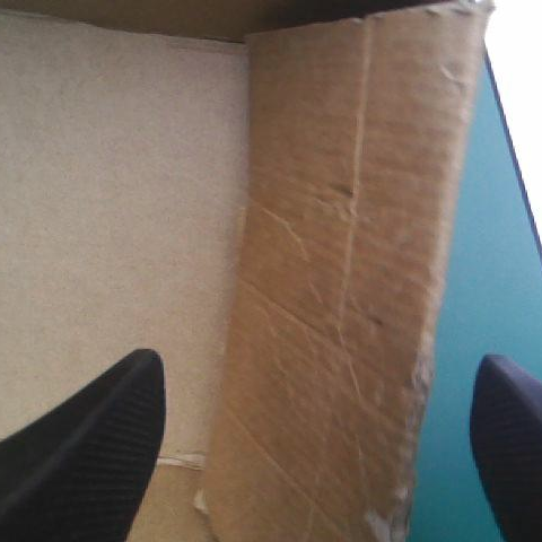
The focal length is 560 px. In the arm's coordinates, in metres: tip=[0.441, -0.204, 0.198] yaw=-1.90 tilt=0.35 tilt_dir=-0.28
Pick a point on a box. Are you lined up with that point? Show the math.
Box: pixel (229, 208)
Spot straight below the gripper: (319, 316)
Gap right in the image ≈ -0.039 m
Gap up in the image ≈ 0.046 m
Image right, in the arm's axes = (cos(yaw), sin(yaw)) = (cos(-1.90), sin(-1.90)) = (-0.323, -0.946)
Image up, in the arm's axes = (-sin(yaw), cos(yaw)) = (0.946, -0.323)
Move = gap right × image right + gap up × image up = -0.039 × (-0.323, -0.946) + 0.046 × (0.946, -0.323) = (0.056, 0.022) m
New position = tip + move = (0.441, -0.204) + (0.056, 0.022) = (0.497, -0.182) m
Length of the move = √(0.056² + 0.022²) = 0.060 m
Lined up (within 0.02 m)? 0.060 ≥ 0.02, so no
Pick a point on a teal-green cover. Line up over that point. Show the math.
Teal-green cover: pixel (498, 309)
Spot straight below the gripper: (319, 316)
Gap right in the image ≈ 0.078 m
Gap up in the image ≈ 0.004 m
Image right, in the arm's axes = (cos(yaw), sin(yaw)) = (cos(-1.90), sin(-1.90)) = (-0.323, -0.946)
Image up, in the arm's axes = (-sin(yaw), cos(yaw)) = (0.946, -0.323)
Move = gap right × image right + gap up × image up = 0.078 × (-0.323, -0.946) + 0.004 × (0.946, -0.323) = (-0.021, -0.075) m
New position = tip + move = (0.441, -0.204) + (-0.021, -0.075) = (0.420, -0.279) m
Length of the move = √((-0.021)² + (-0.075)²) = 0.078 m
Lined up already (within 0.02 m)? 0.078 ≥ 0.02, so no
